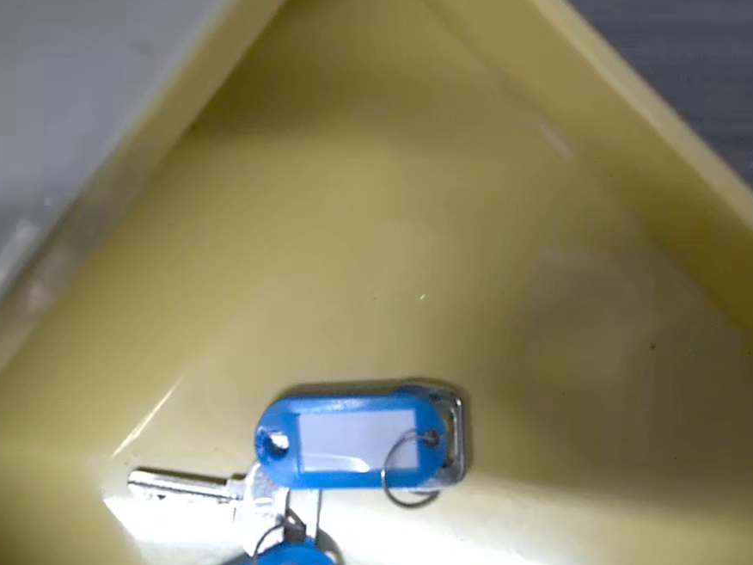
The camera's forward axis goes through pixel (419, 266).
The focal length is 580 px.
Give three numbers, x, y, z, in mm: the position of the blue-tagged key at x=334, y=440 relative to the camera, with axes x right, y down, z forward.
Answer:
(-17, 40, 145)
